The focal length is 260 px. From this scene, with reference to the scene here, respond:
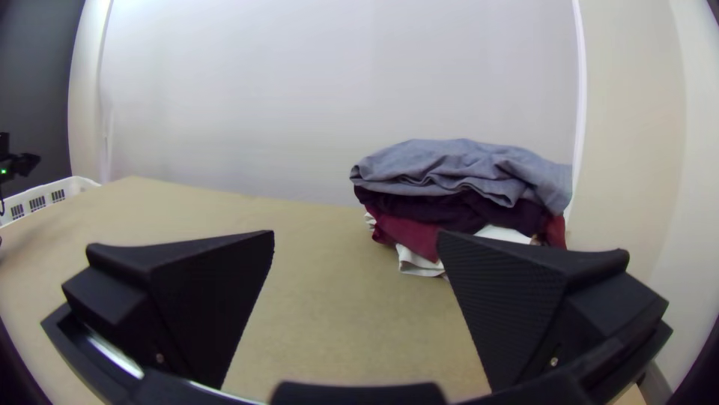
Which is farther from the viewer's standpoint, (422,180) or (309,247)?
(309,247)

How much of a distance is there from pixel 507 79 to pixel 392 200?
47.0 cm

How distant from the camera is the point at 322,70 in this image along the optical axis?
598mm

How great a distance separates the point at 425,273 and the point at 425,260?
0.02 metres

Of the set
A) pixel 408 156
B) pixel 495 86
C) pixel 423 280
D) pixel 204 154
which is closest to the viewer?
pixel 423 280

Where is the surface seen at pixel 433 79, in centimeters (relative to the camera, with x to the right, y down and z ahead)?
(17.5, -22.3, 57.3)

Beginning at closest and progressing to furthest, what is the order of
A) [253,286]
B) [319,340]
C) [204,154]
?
1. [253,286]
2. [319,340]
3. [204,154]

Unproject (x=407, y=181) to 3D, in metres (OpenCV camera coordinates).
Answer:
(0.063, 0.013, 0.335)

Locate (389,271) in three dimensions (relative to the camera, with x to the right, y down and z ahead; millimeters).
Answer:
(40, 137, 336)

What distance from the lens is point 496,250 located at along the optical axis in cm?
6.5

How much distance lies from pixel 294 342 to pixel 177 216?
40.6 cm

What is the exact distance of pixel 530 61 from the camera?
1.722 feet

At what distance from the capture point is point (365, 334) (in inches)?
8.68

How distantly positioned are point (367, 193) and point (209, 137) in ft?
1.86

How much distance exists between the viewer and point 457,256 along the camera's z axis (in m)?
0.09

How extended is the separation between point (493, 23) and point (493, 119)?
0.26 metres

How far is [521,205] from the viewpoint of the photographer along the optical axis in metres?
0.25

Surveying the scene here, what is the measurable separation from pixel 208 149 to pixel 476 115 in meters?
0.76

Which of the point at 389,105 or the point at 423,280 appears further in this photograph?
the point at 389,105

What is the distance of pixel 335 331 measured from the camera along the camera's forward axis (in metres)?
0.22

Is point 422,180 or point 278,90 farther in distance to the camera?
point 278,90

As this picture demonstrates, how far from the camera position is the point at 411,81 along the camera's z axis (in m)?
0.58

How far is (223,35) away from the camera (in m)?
0.60
